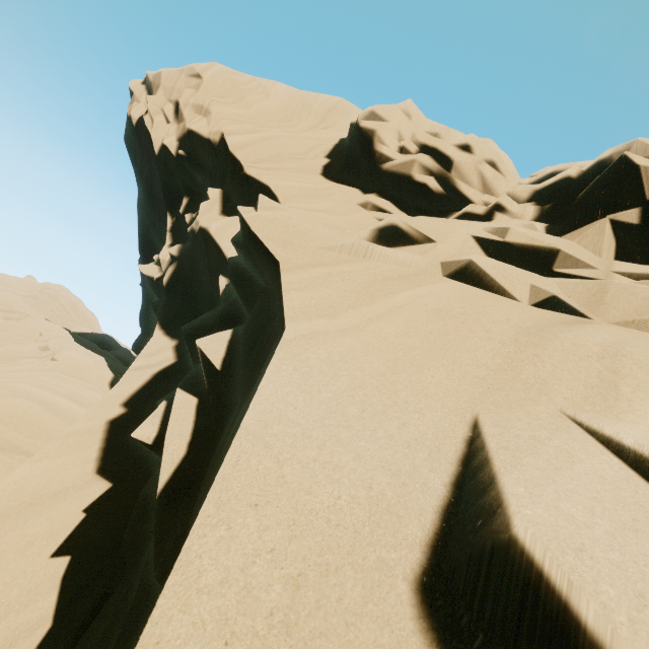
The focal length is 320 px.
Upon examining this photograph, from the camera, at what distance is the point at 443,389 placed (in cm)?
159

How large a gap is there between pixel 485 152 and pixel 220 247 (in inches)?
279

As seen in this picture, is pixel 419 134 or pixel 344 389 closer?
pixel 344 389

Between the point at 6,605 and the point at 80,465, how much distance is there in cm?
190

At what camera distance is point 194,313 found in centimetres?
956

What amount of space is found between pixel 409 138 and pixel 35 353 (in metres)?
14.6

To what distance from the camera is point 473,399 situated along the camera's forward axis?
4.98 ft

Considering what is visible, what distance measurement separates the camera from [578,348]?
1.99 metres

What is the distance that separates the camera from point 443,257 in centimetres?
431

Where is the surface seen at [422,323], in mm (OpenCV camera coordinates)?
(717, -4, 2377)

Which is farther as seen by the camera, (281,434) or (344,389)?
(344,389)

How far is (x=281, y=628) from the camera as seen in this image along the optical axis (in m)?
0.68

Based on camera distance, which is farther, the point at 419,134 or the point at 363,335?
the point at 419,134

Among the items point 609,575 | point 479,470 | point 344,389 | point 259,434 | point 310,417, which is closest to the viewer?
point 609,575

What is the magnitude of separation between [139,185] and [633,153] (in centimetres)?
2151

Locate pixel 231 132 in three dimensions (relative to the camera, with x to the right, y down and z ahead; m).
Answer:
(-3.49, -7.22, 12.20)

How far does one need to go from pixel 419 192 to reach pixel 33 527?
10.2 metres

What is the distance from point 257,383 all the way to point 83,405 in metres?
9.72

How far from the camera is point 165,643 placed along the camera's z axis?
0.67 m

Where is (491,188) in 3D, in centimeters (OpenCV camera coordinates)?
(409, -334, 795)

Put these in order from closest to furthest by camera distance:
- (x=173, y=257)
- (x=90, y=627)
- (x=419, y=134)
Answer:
(x=90, y=627) → (x=419, y=134) → (x=173, y=257)

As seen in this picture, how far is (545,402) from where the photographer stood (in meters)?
1.48

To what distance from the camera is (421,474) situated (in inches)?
42.5
